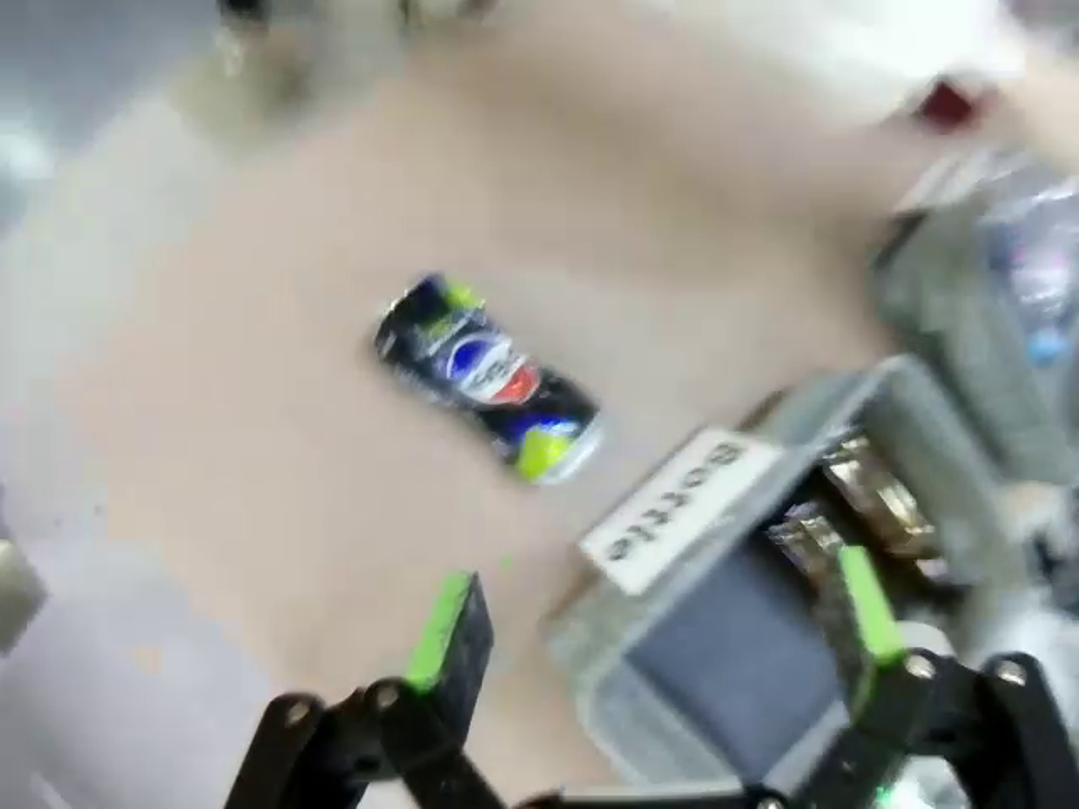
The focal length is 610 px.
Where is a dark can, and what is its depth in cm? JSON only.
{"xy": [489, 375], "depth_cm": 32.0}
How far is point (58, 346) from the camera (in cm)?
33.2
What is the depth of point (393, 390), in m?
0.359
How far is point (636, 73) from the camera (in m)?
0.410
